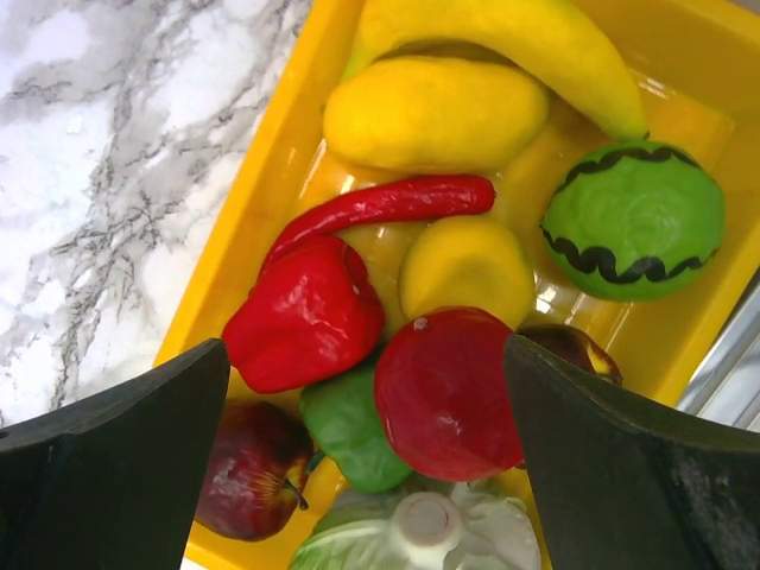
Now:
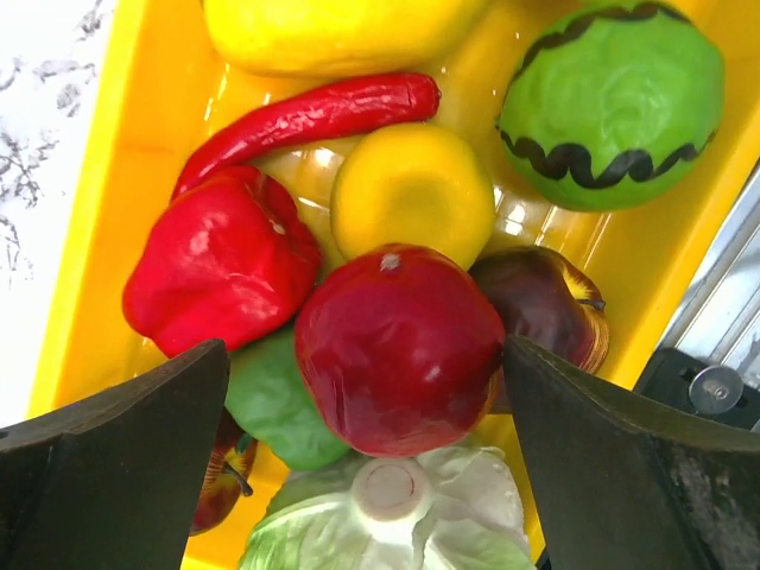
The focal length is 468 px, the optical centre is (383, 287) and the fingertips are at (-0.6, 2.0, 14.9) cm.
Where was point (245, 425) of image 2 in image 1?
[322, 446]
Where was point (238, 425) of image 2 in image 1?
[315, 445]
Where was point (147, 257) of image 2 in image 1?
[252, 301]
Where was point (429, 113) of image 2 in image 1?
[485, 209]
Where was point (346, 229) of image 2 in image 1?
[409, 296]
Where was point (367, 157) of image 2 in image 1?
[432, 239]
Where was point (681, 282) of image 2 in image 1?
[688, 367]
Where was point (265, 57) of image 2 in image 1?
[366, 156]
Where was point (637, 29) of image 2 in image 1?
[655, 167]
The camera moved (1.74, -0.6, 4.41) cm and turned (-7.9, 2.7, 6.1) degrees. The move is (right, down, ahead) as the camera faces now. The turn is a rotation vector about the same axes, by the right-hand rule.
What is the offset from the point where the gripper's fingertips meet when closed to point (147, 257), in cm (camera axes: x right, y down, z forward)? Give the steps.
In image 1: (252, 301)
Lens distortion: small
Corrected for the turn = (252, 301) rotated by (7.9, -2.7, -6.1) degrees = (226, 251)
Shift in x = 226 - 147 = 79 px
Pixels from centre = 226 - 383 = -157 px
Depth = (focal length × move right - pixels from centre × move ahead) / shift = (468 × 1.74 - (-157) × 4.41) / 79 = (814.32 - (-692.37)) / 79 = 1506.69 / 79 = 19.1 cm
Right of the camera = (x - centre x) × depth / focal length = (147 - 383) × 19.1 / 468 = -9.6 cm
Down from the camera = (y - centre y) × depth / focal length = (257 - 287) × 19.1 / 468 = -1.2 cm
Offset = (right, down, depth) - fingertips = (-9.6, -1.2, 19.1) - (-0.6, 2.0, 14.9) = (-9.0, -3.2, 4.2) cm
Between the fingers? no
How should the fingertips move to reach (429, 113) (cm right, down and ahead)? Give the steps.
In image 1: (485, 209)
Lens distortion: small
Corrected for the turn = (485, 209) rotated by (7.9, -2.7, -6.1) degrees = (453, 132)
Shift in x = 453 - 429 = 24 px
Pixels from centre = 453 - 383 = 70 px
Depth = (focal length × move right - pixels from centre × move ahead) / shift = (468 × 1.74 - 70 × 4.41) / 24 = (814.32 - 308.7) / 24 = 505.62 / 24 = 21.1 cm
Right of the camera = (x - centre x) × depth / focal length = (429 - 383) × 21.1 / 468 = 2.1 cm
Down from the camera = (y - centre y) × depth / focal length = (113 - 287) × 21.1 / 468 = -7.8 cm
Offset = (right, down, depth) - fingertips = (2.1, -7.8, 21.1) - (-0.6, 2.0, 14.9) = (2.7, -9.8, 6.2) cm
Between the fingers? no
